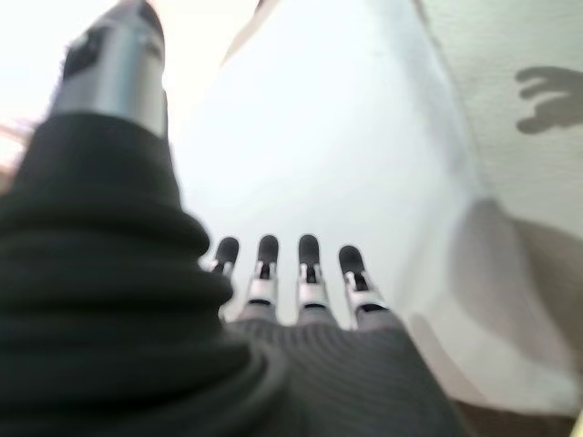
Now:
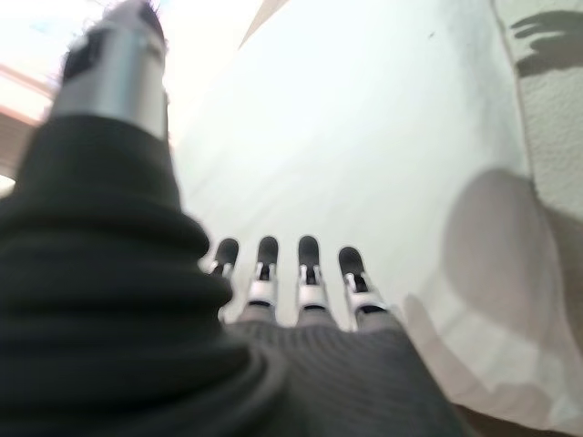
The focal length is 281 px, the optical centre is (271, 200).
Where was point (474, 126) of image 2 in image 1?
[428, 129]
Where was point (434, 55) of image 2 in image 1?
[387, 74]
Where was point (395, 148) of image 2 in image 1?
[364, 155]
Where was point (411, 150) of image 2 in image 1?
[378, 155]
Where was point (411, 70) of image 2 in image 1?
[369, 88]
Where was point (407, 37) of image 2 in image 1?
[362, 61]
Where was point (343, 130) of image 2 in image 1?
[316, 144]
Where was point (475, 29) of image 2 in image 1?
[419, 51]
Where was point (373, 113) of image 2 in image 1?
[341, 127]
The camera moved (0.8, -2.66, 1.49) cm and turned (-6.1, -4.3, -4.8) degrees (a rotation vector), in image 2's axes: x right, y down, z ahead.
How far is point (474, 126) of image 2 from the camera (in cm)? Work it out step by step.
Same point in image 1: (428, 129)
Lens distortion: too large to triangulate
Estimated depth ~ 33.0 cm
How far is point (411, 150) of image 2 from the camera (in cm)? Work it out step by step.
Same point in image 1: (378, 155)
Lens distortion: small
With the camera's turn undone = (378, 155) rotated by (6.1, 4.3, 4.8) degrees = (411, 132)
Disparity in y = 132 - 150 = -18 px
Pixels from centre = 132 - 200 = -68 px
Depth = (focal length * move down - pixels from centre * move ahead) / disparity = (281 * (-2.66) - (-68) * 1.49) / (-18) = (-747.46 - (-101.32)) / (-18) = -646.14 / (-18) = 35.9 cm
